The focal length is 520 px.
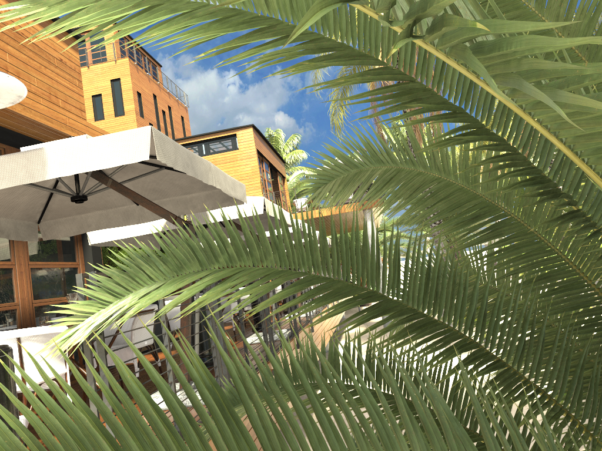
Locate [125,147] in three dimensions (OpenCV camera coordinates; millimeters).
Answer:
(-1069, -418, 3176)

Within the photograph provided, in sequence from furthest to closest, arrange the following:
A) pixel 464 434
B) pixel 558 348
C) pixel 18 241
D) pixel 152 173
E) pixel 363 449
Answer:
1. pixel 18 241
2. pixel 152 173
3. pixel 558 348
4. pixel 464 434
5. pixel 363 449

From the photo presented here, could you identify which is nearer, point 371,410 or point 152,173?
point 371,410

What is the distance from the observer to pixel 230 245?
6.47 feet

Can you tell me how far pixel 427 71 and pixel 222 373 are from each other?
3081mm

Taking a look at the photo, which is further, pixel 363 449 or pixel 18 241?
pixel 18 241

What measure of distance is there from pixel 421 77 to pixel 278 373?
90 centimetres

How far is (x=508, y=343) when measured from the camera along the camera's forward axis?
161cm

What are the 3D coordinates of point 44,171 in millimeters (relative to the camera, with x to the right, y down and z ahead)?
(-1590, -272, 3231)

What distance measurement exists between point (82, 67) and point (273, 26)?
33.4 metres

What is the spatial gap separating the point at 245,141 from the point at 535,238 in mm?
19426

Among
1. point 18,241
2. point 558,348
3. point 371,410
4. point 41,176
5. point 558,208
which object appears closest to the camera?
point 371,410

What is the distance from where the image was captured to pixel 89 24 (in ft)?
4.84

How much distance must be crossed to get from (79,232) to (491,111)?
524 centimetres

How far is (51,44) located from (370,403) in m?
7.49

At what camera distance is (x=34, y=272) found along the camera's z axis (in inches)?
241

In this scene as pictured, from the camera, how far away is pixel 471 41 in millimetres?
636

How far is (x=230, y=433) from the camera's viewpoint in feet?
2.91

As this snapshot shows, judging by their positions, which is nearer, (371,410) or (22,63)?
(371,410)

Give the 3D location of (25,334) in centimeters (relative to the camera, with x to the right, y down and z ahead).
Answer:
(-173, 75, 327)

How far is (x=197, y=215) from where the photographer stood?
659 cm

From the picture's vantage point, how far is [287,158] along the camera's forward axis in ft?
145

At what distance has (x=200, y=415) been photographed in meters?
0.90
